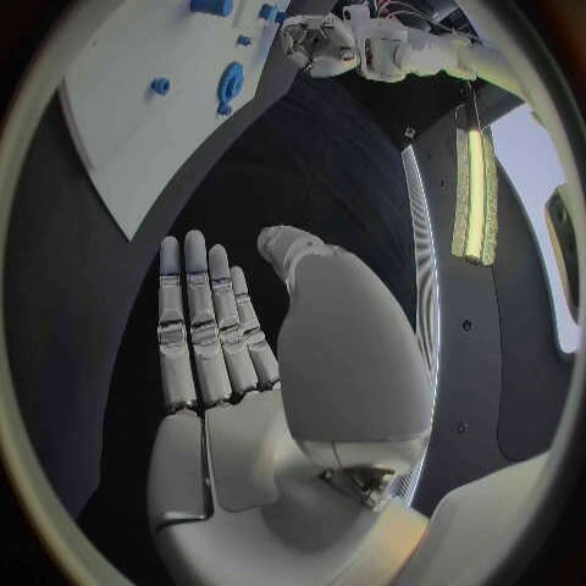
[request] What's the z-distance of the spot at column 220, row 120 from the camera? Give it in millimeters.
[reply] 235 mm
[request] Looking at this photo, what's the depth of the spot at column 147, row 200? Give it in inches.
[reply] 6.6 in
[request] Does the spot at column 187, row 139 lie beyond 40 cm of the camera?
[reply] No
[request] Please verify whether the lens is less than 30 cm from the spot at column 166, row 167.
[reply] Yes
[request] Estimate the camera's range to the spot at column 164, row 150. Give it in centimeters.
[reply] 14.9 cm
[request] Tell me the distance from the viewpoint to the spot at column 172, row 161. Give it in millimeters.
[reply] 181 mm
